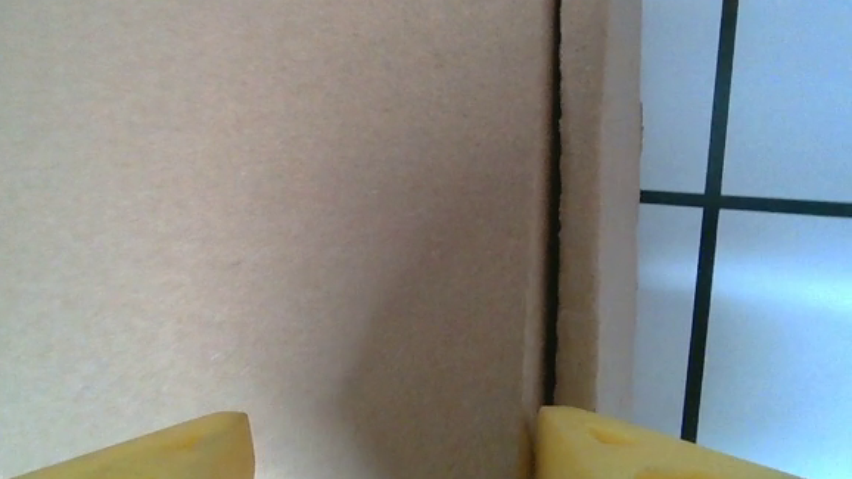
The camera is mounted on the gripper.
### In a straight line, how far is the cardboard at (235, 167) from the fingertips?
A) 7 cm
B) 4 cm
A

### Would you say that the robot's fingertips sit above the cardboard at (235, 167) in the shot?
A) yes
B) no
B

